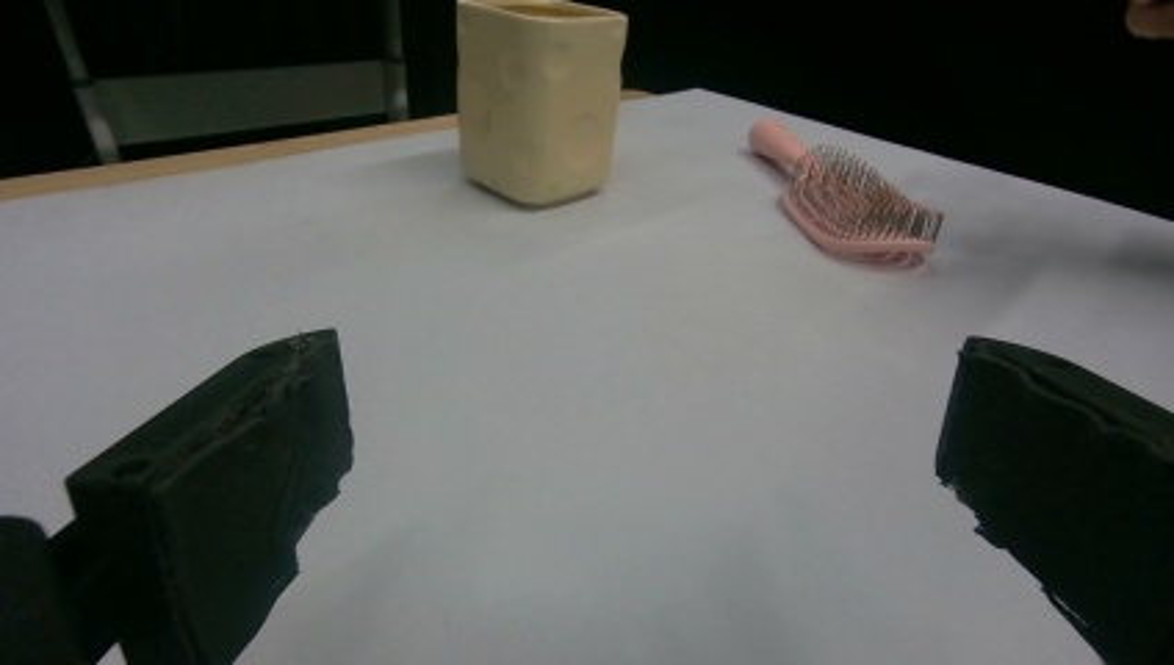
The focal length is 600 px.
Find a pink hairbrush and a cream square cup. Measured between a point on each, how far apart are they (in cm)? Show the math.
Pink hairbrush: pixel (848, 211), depth ≈ 38.5 cm
Cream square cup: pixel (541, 48), depth ≈ 32.2 cm
Difference in the image plane ≈ 20.7 cm
Depth difference = 38.5 - 32.2 = 6.3 cm
Distance = sqrt(difference in the image plane^2 + depth difference^2) = sqrt(20.7^2 + 6.3^2) = 21.6 cm
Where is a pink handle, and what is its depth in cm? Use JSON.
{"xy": [776, 145], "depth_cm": 48.1}
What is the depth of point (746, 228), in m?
0.388
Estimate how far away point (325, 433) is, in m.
0.083
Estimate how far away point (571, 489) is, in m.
0.197
